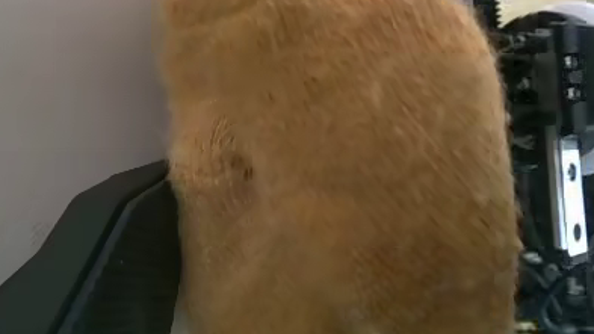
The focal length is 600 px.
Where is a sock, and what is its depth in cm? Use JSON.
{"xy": [331, 173], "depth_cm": 7.4}
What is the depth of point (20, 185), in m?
0.082
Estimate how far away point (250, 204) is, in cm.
8.2
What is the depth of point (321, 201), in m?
0.076
